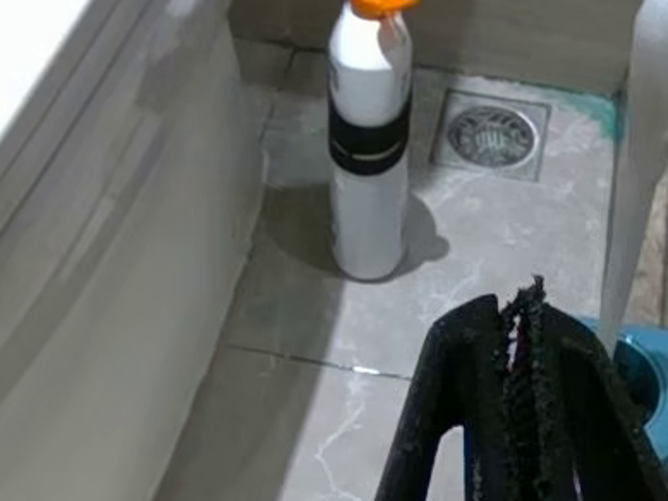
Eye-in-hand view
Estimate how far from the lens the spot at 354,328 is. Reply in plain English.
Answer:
About 87.5 cm from the camera.
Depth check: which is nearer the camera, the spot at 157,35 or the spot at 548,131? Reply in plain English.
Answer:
The spot at 157,35 is closer.
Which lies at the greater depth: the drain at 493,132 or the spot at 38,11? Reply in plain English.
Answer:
That's the drain at 493,132.
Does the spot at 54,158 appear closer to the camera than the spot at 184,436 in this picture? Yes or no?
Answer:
yes
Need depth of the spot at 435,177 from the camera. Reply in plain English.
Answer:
Close to 97.0 cm.
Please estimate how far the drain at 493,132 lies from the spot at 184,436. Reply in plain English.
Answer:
Just about 40.0 cm.
